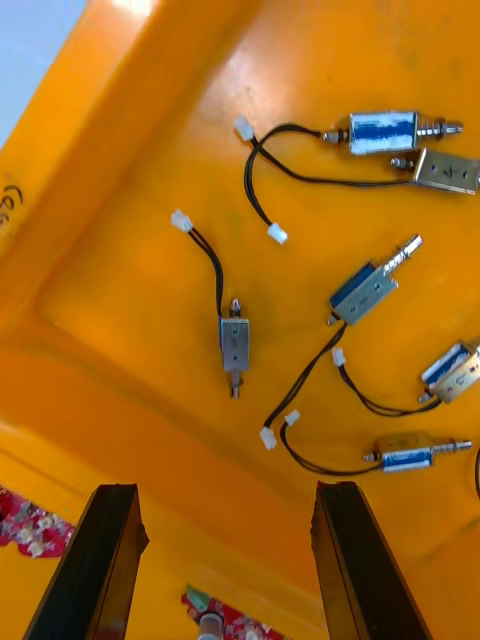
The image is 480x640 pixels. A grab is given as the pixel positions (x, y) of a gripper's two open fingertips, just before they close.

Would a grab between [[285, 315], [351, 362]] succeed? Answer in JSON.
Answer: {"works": false, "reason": "slips"}

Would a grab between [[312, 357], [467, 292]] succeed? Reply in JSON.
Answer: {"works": false, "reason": "slips"}

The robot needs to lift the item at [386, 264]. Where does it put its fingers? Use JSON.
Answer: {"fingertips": [[333, 262], [391, 305]]}

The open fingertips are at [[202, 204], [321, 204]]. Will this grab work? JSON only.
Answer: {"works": false, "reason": "blocked"}

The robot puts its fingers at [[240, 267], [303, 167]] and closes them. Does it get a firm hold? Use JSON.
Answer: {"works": true}

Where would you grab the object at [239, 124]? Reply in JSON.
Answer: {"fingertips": [[217, 158], [282, 170]]}

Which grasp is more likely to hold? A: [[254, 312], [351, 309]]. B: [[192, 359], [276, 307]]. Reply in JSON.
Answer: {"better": "B", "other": "finger_hits_object"}

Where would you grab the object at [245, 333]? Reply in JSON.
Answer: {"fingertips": [[202, 349], [268, 348]]}

